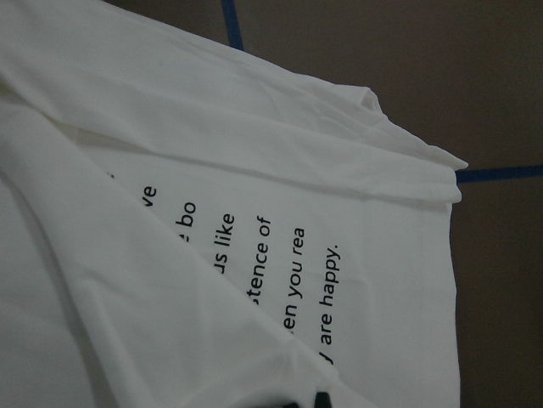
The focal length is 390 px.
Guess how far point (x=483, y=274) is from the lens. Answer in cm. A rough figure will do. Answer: approximately 28 cm
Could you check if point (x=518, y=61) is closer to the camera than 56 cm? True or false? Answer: true
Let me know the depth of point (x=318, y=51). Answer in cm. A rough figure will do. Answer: approximately 31 cm
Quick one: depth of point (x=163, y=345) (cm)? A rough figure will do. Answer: approximately 20 cm
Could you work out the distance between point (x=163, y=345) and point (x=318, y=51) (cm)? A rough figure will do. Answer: approximately 24 cm
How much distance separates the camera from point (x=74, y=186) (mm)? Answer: approximately 208 mm
